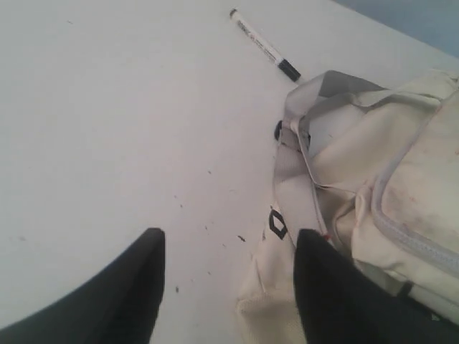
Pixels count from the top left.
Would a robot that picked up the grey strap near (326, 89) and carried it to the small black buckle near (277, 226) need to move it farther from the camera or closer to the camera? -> Closer
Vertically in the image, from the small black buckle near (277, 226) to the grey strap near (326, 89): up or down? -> Up
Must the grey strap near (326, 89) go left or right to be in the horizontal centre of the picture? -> Left
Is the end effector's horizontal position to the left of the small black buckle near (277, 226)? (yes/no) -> Yes
